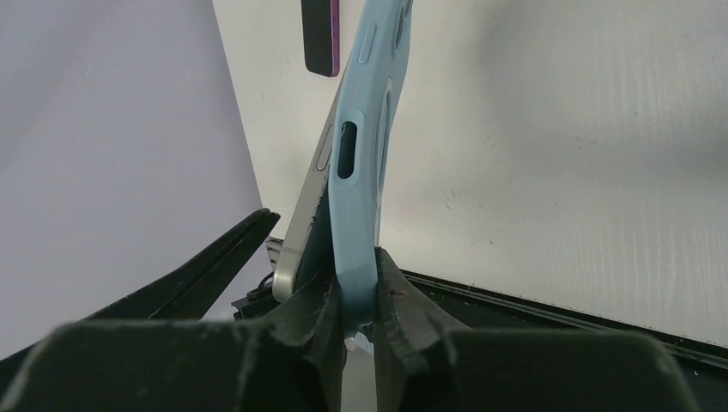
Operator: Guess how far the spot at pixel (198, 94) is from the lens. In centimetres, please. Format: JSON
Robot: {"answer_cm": 75.2}
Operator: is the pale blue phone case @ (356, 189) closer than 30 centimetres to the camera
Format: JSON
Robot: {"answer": true}
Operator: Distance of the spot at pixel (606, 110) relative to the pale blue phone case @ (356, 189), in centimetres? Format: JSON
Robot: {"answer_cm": 15.9}
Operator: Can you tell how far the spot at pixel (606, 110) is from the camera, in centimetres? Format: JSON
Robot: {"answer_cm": 19.3}
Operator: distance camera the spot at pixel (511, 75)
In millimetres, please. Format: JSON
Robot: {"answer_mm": 234}
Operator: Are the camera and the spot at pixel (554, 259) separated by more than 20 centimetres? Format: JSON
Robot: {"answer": true}
